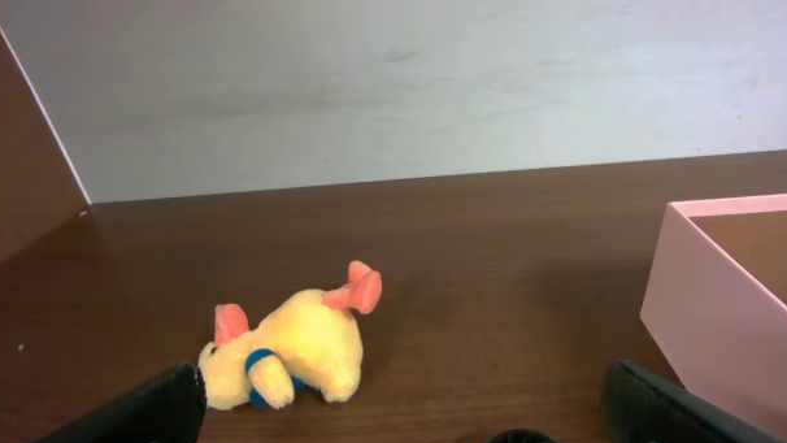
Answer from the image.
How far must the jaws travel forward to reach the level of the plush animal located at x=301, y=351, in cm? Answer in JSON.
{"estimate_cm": 14.9}
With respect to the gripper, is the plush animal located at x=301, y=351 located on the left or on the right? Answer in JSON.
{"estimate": "left"}
